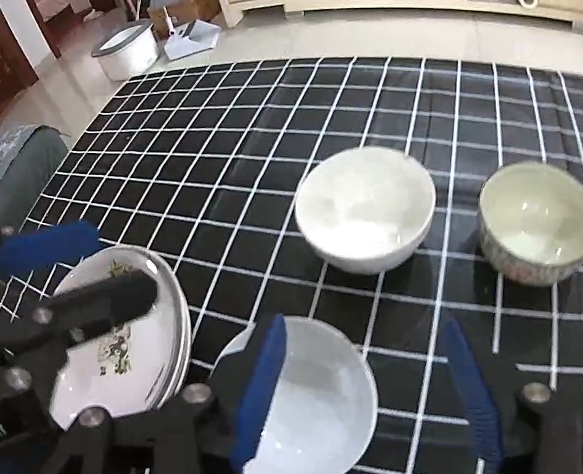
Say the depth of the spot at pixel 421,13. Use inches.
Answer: 51.1 in
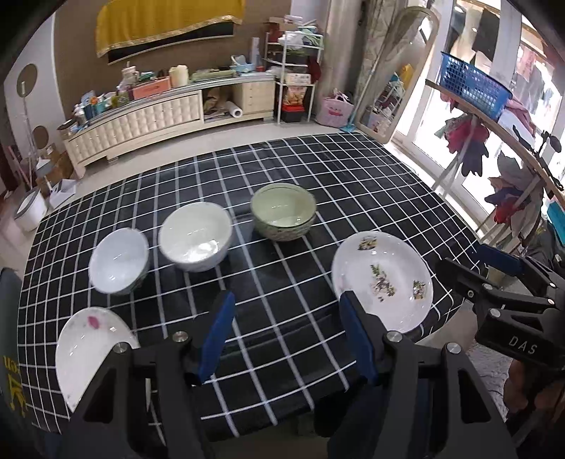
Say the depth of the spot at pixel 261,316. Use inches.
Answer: 10.4 in
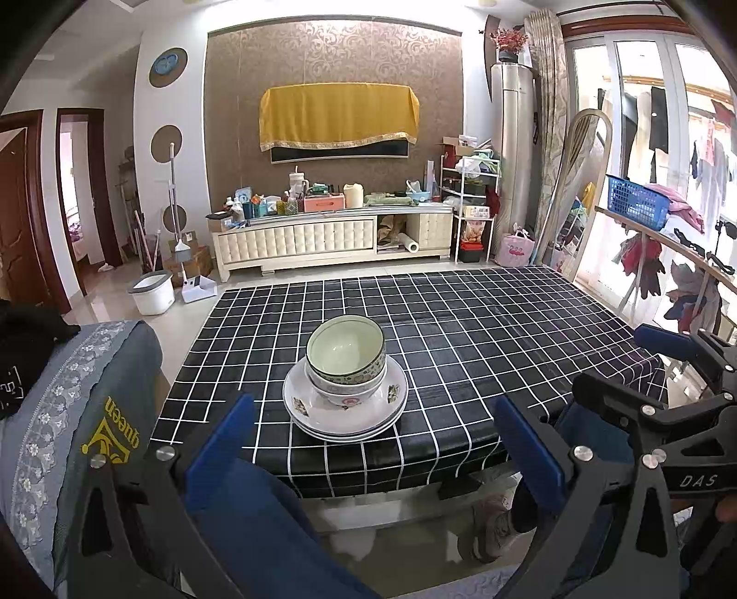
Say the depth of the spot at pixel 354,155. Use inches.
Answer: 69.8 in
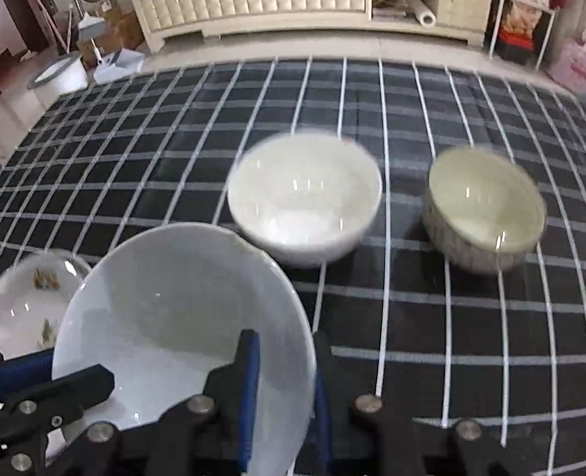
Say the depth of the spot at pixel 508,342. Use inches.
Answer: 7.9 in
